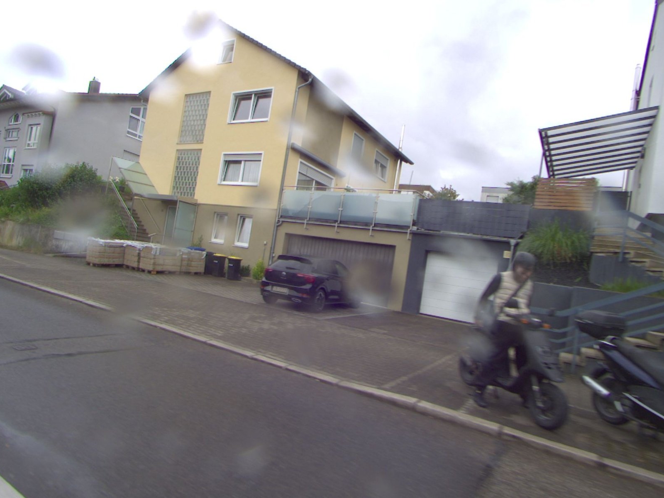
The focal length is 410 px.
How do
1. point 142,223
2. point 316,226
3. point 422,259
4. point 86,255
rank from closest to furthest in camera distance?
1. point 422,259
2. point 316,226
3. point 86,255
4. point 142,223

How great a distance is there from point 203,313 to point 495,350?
6.10 metres

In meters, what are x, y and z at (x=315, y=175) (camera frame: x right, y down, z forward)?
(-0.78, -3.31, 19.36)

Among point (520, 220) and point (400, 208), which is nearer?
point (520, 220)

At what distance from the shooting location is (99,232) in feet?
61.9

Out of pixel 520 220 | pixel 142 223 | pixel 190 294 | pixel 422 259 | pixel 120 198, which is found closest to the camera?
pixel 190 294

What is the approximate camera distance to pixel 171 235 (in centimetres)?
2067

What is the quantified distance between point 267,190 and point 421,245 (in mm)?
7245

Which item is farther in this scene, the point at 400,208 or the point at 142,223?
the point at 142,223

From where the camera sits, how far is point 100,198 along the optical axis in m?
20.7

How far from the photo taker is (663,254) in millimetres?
8765

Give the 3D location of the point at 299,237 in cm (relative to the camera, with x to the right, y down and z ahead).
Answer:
(-133, -45, 1688)

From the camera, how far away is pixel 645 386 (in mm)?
4195

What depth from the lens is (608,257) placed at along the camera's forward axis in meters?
9.20

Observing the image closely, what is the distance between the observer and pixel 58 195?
20115 mm

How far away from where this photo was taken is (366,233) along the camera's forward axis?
592 inches

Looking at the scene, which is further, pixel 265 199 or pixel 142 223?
pixel 142 223

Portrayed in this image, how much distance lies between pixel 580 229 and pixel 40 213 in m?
21.1

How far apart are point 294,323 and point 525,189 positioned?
14.8 meters

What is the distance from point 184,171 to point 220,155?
2.51 m

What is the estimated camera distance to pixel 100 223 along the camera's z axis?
19509mm

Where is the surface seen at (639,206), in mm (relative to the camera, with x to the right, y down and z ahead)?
(10359, -1385, 13873)

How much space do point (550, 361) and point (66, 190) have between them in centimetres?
2238
